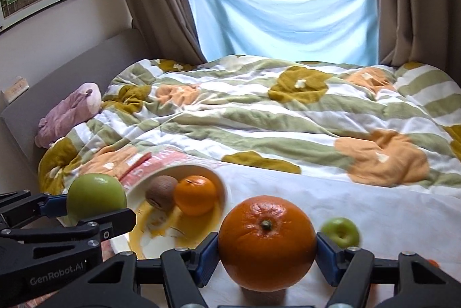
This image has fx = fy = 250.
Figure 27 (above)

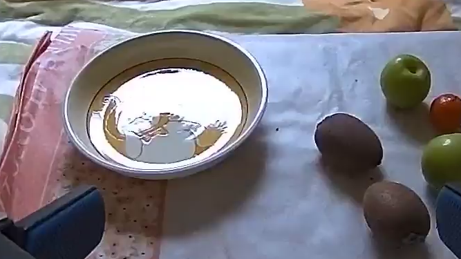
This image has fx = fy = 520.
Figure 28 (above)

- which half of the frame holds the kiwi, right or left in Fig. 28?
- right
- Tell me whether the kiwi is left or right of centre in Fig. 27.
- left
